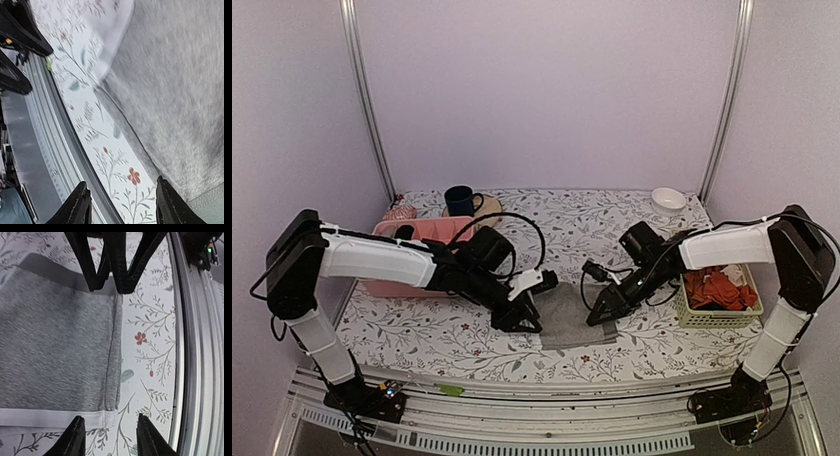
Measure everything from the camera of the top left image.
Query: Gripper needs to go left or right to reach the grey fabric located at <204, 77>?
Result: right
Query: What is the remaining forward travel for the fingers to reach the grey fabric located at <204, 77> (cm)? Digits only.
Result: 5.7
